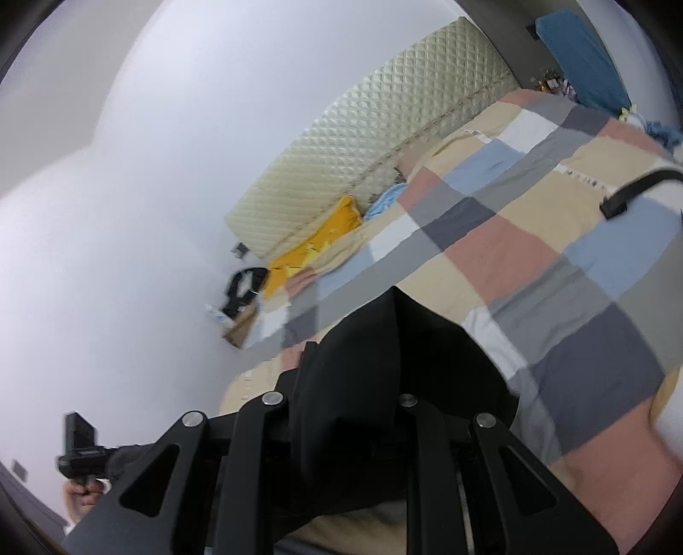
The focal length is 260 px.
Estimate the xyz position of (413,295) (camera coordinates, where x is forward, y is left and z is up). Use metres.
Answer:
(0.610, -0.177, -0.034)

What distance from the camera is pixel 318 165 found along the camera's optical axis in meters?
1.204

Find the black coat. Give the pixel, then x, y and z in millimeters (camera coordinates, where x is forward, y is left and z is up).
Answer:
(384, 342), at (86, -15, -20)

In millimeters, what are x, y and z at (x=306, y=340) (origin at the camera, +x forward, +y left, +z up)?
(836, 106, -191)

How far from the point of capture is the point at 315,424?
68mm

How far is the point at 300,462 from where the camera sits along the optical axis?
0.063 meters

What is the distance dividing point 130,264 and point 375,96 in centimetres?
170.4

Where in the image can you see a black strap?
[636, 192]

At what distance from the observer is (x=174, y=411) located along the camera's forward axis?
1.125m

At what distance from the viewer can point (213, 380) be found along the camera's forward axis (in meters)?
1.425

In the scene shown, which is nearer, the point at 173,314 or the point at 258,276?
the point at 173,314

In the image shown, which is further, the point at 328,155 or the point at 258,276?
the point at 258,276

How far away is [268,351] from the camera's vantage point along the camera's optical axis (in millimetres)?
981

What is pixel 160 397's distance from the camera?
43.28 inches

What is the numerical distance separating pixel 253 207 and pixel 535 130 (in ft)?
4.581

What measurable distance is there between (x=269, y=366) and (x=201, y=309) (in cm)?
99.6

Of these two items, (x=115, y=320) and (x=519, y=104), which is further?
(x=115, y=320)

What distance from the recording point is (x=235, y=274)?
186.3cm

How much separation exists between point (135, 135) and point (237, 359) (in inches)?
69.15
